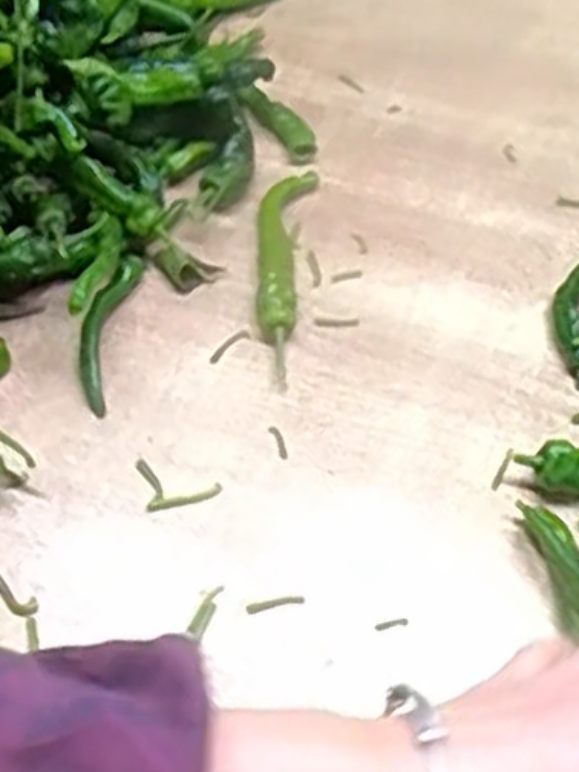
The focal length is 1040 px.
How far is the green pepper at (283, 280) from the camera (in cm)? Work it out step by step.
Endpoints: (313, 171), (280, 387)
Physical size ≈ 14.7 cm
Apparent size = √((313 - 280)² + (387 - 171)²) = 219 px
Depth = focal length × physical size / apparent size = 1040 × 14.7 / 219 = 69.8 cm
